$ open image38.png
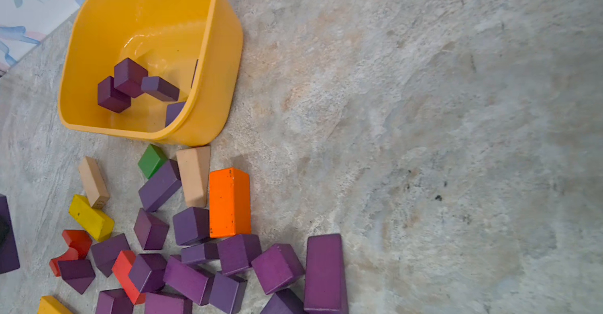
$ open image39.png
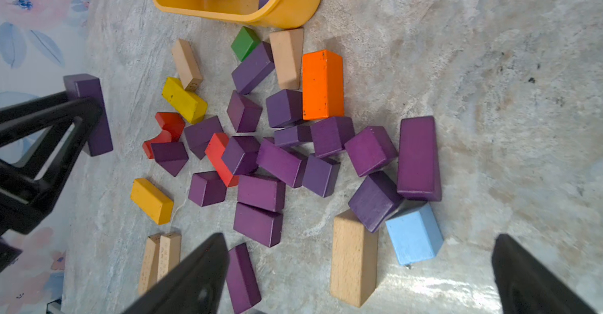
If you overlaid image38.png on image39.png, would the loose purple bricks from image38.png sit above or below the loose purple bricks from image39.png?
Below
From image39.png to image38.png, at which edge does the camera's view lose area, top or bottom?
Bottom
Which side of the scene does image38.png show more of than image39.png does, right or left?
Right
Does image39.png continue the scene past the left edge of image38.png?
Yes
